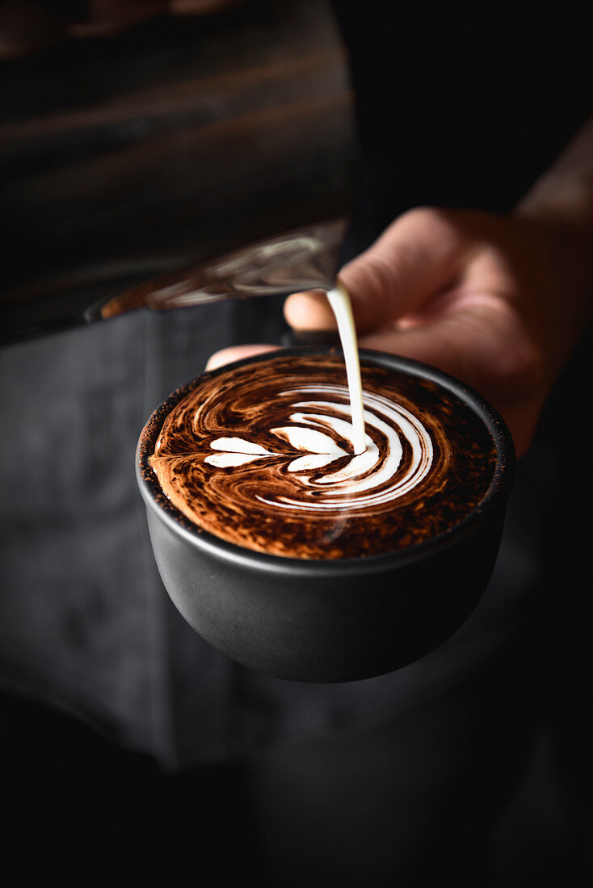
What is the distance between the black ceramic cup at (328, 591) and the cup rim at (328, 564), measured point to point? Use a full sentence. Answer: The distance separating the black ceramic cup at (328, 591) and the cup rim at (328, 564) is roughly 0.007 meters.
i need the depth for the cup rim
Use a full sentence. Answer: From the lens, the cup rim is about 0.289 meters away.
Could you tell me how far apart the surface at (121, 169) and the surface at (390, 616) really are? Use a full sentence. Answer: The Euclidean distance from the surface at (121, 169) to the surface at (390, 616) measures 0.130 meters.
how far the surface at (416, 601) from the surface at (357, 650)
Use a full sentence. Answer: Taking depth into account, the surface at (416, 601) and the surface at (357, 650) are 0.021 meters apart.
